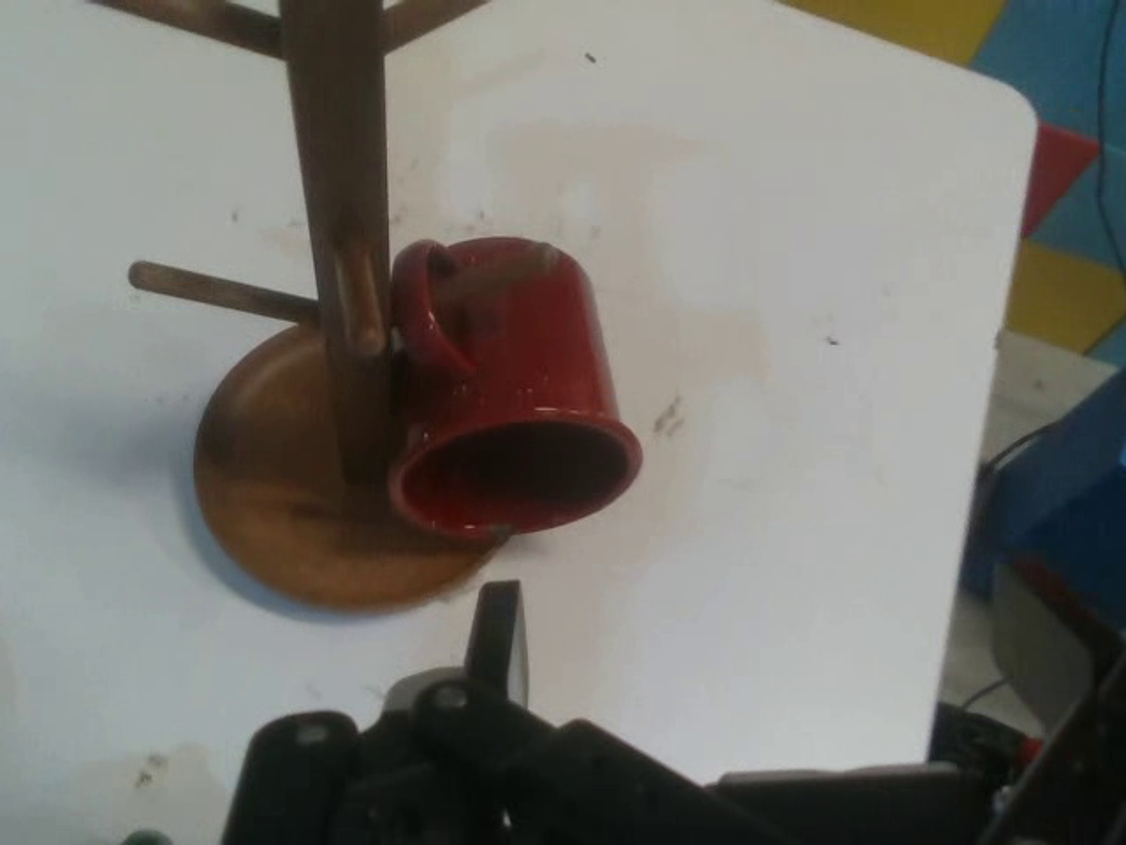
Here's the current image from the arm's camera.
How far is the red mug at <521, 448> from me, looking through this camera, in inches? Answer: around 18.7in
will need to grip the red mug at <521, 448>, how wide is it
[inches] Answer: around 3.2in
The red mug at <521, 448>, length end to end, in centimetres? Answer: around 12.7cm
